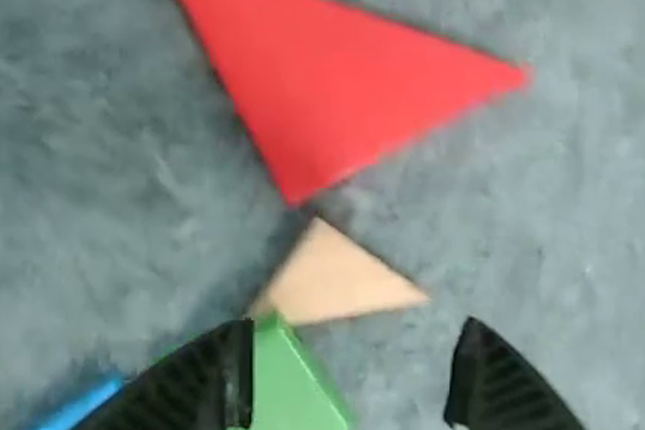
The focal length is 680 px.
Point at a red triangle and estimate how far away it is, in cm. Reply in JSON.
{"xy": [333, 84], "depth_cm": 16.1}
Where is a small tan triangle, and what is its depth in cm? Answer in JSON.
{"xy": [330, 280], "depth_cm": 16.3}
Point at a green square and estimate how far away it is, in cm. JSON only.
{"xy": [302, 415], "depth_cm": 16.1}
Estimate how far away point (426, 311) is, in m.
0.18
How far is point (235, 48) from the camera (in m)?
0.16
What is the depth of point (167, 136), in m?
0.17
